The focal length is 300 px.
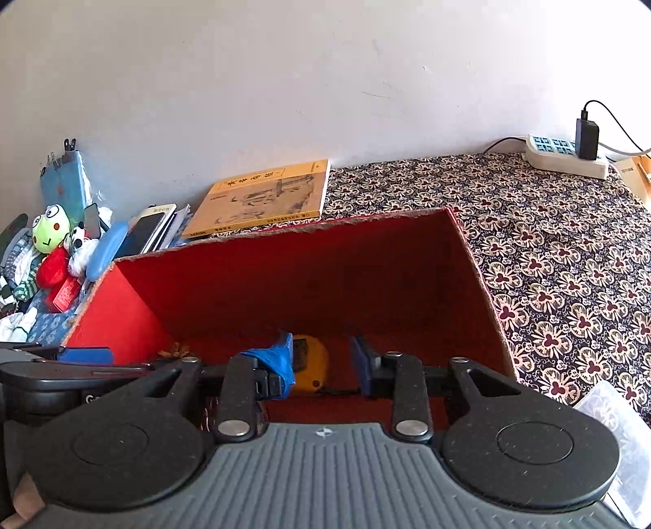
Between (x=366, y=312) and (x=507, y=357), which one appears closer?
(x=507, y=357)

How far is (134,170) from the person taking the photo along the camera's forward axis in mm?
584

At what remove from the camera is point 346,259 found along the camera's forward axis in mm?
208

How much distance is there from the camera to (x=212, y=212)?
1.659 feet

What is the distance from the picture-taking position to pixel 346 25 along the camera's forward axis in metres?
0.376

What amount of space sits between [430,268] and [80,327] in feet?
0.899

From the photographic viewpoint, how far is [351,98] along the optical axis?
465mm

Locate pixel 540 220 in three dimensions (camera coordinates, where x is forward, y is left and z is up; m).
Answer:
(0.324, -0.282, 0.059)

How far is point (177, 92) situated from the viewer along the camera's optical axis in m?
0.468

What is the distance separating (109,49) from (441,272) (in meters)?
0.725

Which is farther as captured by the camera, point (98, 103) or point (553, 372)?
point (98, 103)

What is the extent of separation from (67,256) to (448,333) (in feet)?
2.257

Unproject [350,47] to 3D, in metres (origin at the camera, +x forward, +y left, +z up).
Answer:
(0.403, -0.041, 0.355)

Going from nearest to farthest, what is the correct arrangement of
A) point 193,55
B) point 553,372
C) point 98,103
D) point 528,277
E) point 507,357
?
1. point 507,357
2. point 553,372
3. point 528,277
4. point 193,55
5. point 98,103

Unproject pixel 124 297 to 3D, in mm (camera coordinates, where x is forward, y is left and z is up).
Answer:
(238, 187, -30)

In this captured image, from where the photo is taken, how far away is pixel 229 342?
28.8cm

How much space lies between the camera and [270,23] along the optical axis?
0.379 m

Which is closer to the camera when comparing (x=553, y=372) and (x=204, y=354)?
(x=553, y=372)

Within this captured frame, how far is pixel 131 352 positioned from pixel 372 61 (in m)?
0.524

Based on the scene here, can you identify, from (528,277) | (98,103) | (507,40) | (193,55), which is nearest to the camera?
(528,277)

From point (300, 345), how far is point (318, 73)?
0.435 m

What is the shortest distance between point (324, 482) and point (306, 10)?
551mm

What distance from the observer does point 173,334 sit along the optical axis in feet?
0.968
